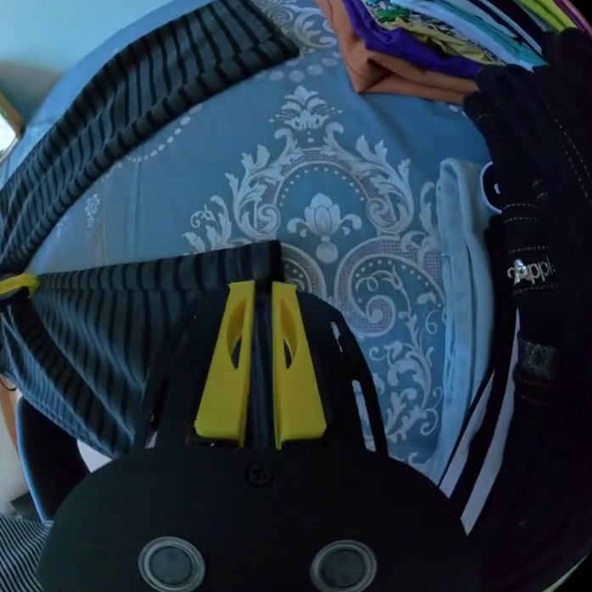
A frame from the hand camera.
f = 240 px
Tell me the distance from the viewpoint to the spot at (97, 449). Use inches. 9.2
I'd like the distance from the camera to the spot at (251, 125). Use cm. 21.0
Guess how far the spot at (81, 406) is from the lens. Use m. 0.230
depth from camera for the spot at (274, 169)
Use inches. 8.1
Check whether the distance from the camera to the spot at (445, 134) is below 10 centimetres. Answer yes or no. No.
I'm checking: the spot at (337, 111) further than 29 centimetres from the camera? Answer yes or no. No.
